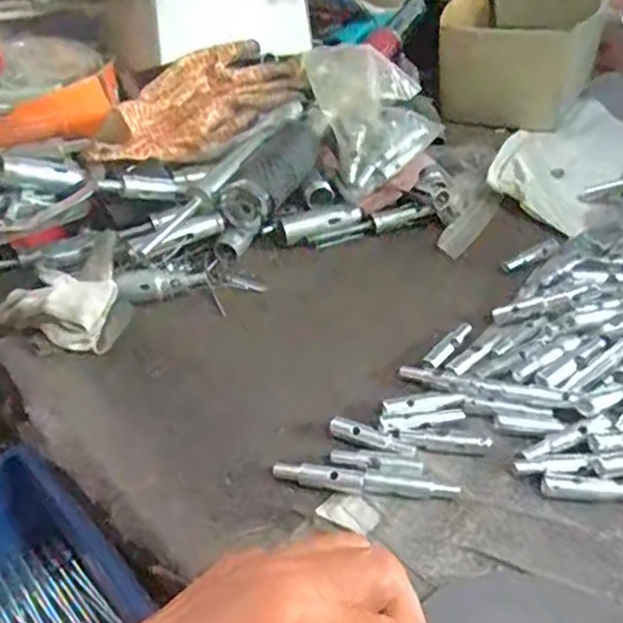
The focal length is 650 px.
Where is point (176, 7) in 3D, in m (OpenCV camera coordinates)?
(-0.121, -0.273, 0.584)

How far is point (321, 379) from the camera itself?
0.44 m

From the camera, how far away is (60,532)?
2.100 ft

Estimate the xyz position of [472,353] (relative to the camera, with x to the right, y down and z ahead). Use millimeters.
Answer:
(106, 28, 439)

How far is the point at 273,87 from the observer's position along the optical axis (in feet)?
1.96

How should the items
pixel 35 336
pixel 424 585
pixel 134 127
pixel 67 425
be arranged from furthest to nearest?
pixel 134 127 > pixel 35 336 > pixel 67 425 > pixel 424 585

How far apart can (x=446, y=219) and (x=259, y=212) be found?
15.9 centimetres

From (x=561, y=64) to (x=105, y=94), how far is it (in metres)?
0.43

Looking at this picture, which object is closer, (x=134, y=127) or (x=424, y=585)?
(x=424, y=585)

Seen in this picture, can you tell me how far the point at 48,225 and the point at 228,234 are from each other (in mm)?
144

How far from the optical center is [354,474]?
362 millimetres

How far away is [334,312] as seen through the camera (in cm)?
49.2

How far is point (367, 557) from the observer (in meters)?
0.26

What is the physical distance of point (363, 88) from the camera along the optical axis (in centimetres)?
59.3

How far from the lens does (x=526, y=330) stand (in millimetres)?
450

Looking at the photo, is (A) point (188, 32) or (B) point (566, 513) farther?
(A) point (188, 32)

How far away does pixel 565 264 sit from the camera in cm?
49.9

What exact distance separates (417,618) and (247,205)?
349mm

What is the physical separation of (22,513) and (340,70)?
1.691 feet

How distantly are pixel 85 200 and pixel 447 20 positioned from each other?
422 millimetres

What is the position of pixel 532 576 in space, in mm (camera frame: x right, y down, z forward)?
(108, 130, 324)

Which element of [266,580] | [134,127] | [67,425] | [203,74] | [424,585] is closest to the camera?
[266,580]

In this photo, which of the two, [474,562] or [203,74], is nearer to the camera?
[474,562]
